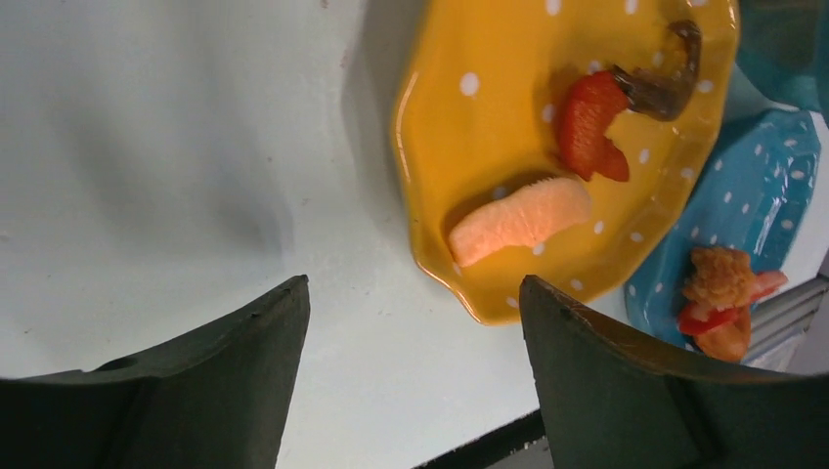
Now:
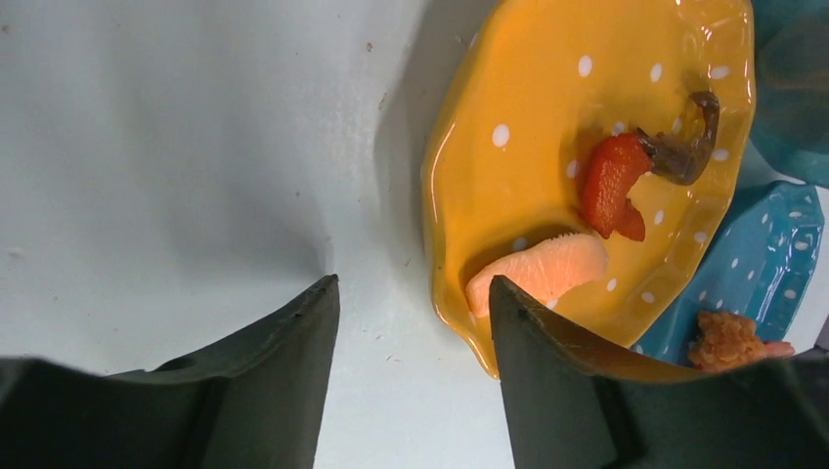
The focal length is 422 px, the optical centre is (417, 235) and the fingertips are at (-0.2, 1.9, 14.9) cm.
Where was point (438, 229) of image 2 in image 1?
[412, 184]
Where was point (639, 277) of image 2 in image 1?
[627, 217]
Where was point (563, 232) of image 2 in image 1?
[541, 177]
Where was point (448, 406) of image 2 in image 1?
[444, 356]
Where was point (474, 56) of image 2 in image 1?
[430, 5]
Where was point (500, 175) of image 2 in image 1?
[472, 124]
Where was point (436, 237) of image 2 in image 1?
[410, 192]
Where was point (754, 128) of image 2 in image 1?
[741, 55]
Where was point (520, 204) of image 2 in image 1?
[496, 152]
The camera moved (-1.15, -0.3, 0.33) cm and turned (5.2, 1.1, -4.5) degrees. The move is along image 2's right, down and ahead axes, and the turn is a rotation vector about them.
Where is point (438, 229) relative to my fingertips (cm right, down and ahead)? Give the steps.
Same point in image 1: (412, 184)
Lens distortion: small
With the camera's turn undone = (412, 184) rotated by (-5.2, -1.1, 4.5) degrees = (406, 222)
Parallax in x = 406 − 438 = -32 px
Pixels from centre = 406 − 417 = -11 px
Depth = (focal length × move right − pixels from centre × move ahead) ÷ parallax = (422 × (-1.15) − (-11) × 0.33) ÷ (-32) = (-485.3 − (-3.63)) ÷ (-32) = -481.67 ÷ (-32) = 15.1 cm
Right of the camera = (x − centre x) × depth ÷ focal length = (438 − 417) × 15.1 ÷ 422 = 0.8 cm
Down from the camera = (y − centre y) × depth ÷ focal length = (229 − 235) × 15.1 ÷ 422 = -0.2 cm
From the fingertips = (right, down, depth) − fingertips = (0.8, -0.2, 15.1) − (-0.2, 1.9, 14.9) = (1.0, -2.1, 0.2) cm
Would closing now pinch that exact spot? no
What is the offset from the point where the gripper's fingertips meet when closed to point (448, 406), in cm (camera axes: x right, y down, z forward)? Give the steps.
Same point in image 1: (444, 356)
Lens distortion: small
With the camera's turn undone = (444, 356) rotated by (-5.2, -1.1, 4.5) degrees = (425, 400)
Parallax in x = 425 − 448 = -23 px
Pixels from centre = 425 − 417 = 8 px
Depth = (focal length × move right − pixels from centre × move ahead) ÷ parallax = (422 × (-1.15) − 8 × 0.33) ÷ (-23) = (-485.3 − 2.64) ÷ (-23) = -487.94 ÷ (-23) = 21.2 cm
Right of the camera = (x − centre x) × depth ÷ focal length = (448 − 417) × 21.2 ÷ 422 = 1.6 cm
Down from the camera = (y − centre y) × depth ÷ focal length = (406 − 235) × 21.2 ÷ 422 = 8.6 cm
From the fingertips = (right, down, depth) − fingertips = (1.6, 8.6, 21.2) − (-0.2, 1.9, 14.9) = (1.8, 6.7, 6.3) cm
Would closing now pinch that exact spot? no
